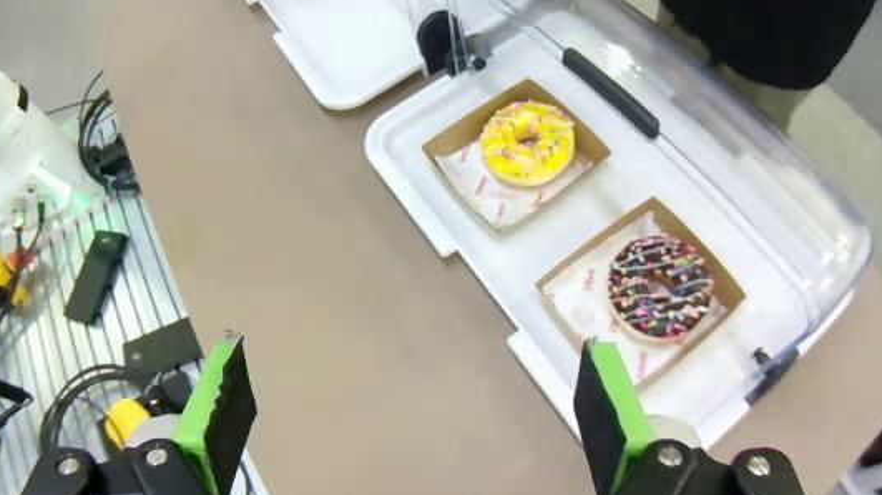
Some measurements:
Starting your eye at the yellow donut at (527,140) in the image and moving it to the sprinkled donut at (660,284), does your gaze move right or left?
right
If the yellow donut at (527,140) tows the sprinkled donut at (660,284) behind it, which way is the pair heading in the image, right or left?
left
